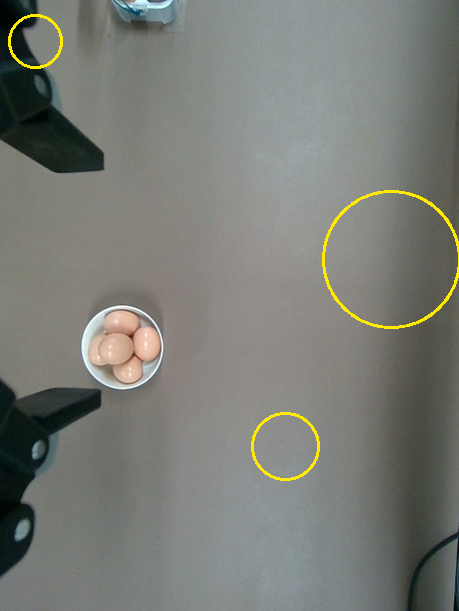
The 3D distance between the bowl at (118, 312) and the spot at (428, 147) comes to 21 inches.
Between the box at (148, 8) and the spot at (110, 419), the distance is 25 inches.
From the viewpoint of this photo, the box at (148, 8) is 21 inches away.
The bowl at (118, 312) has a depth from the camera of 21 inches.
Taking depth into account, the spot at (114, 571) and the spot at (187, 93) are 30 inches apart.
